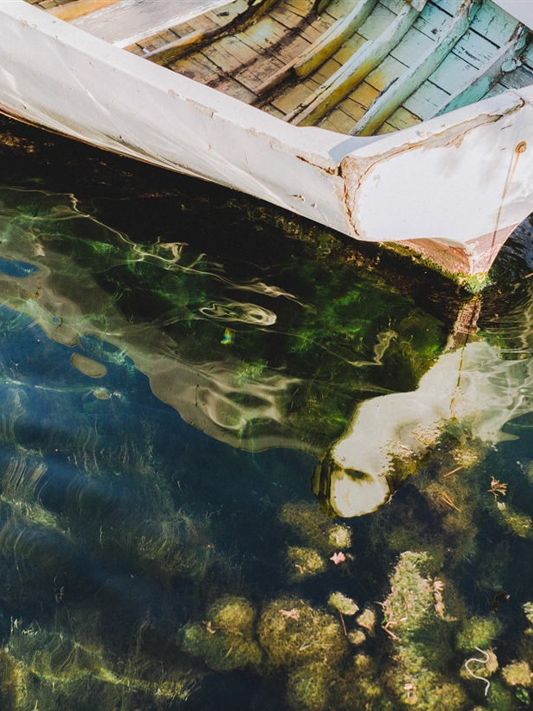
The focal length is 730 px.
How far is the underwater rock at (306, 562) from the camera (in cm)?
287.7
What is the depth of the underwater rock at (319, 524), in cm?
297.3
